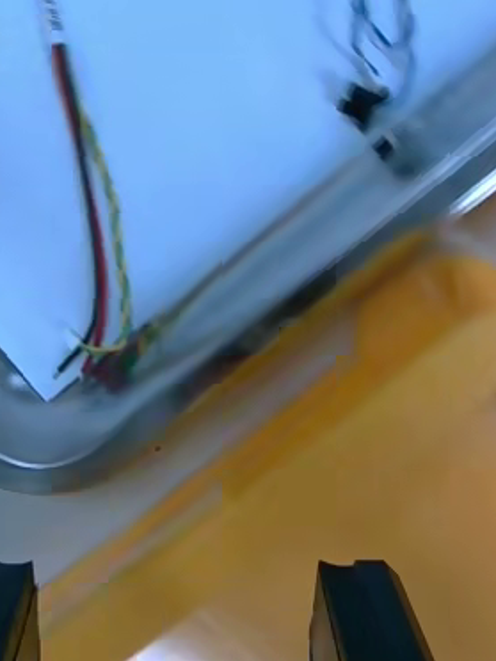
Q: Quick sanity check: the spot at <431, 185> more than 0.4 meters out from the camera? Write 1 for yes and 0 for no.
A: 0
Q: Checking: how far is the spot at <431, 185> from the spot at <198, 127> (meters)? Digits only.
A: 0.066
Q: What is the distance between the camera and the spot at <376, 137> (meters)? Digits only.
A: 0.197
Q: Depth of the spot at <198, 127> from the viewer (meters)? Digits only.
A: 0.195
